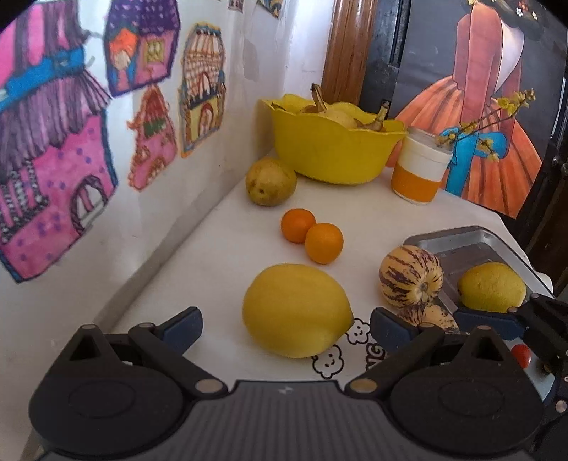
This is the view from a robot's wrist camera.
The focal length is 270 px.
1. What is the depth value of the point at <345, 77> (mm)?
392 mm.
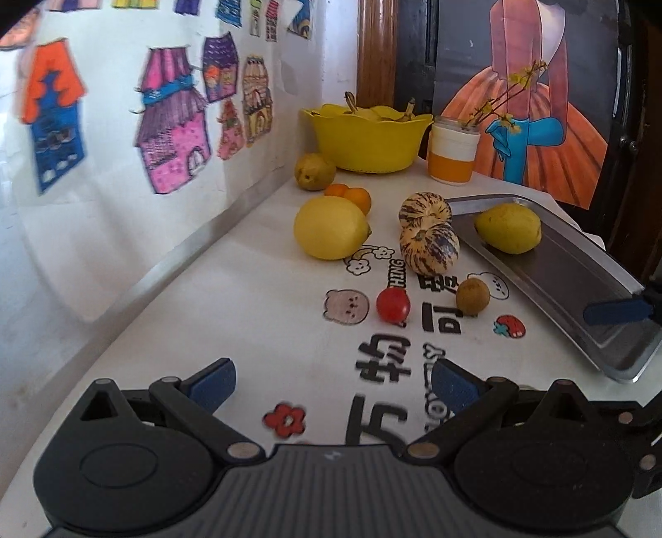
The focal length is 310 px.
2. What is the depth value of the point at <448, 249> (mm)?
218 mm.
